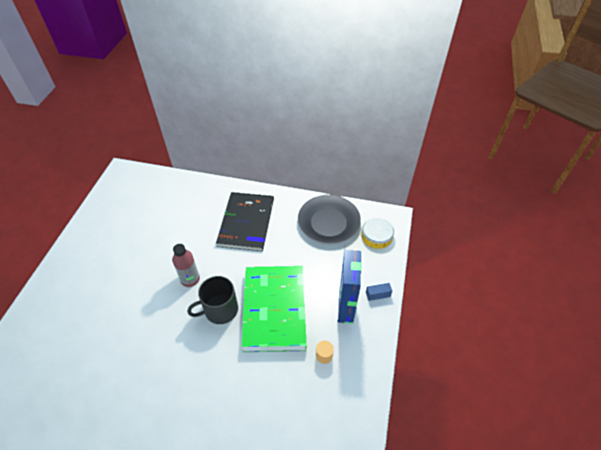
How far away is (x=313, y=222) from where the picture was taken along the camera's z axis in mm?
1265

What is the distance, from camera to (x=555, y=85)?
238.4 centimetres

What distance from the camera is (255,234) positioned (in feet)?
4.015

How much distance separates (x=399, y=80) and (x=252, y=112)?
51.3cm

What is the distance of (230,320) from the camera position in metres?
1.078

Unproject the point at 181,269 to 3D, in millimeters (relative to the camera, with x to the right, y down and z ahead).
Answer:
(-287, 108, 1073)

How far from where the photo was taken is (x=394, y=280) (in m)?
1.154

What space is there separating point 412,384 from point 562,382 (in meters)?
0.602

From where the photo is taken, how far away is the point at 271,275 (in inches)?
44.45

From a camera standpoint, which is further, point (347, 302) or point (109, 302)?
point (109, 302)

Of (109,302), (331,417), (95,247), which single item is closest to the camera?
(331,417)

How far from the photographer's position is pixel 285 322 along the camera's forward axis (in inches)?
41.34

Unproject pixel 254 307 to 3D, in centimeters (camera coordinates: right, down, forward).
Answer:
(-11.1, 19.9, 107.2)

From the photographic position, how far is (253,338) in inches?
40.31

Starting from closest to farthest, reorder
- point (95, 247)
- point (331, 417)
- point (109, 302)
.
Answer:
1. point (331, 417)
2. point (109, 302)
3. point (95, 247)

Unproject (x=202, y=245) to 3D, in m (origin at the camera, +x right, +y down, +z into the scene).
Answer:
(-0.269, 0.056, 1.222)

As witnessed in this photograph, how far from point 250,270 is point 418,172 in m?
1.761

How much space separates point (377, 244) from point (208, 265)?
0.450 m

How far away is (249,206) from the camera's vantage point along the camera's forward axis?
4.219 ft

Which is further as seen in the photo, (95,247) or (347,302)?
(95,247)

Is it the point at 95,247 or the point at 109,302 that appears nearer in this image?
the point at 109,302

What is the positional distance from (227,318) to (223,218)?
0.311m

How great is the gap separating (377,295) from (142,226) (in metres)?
0.679
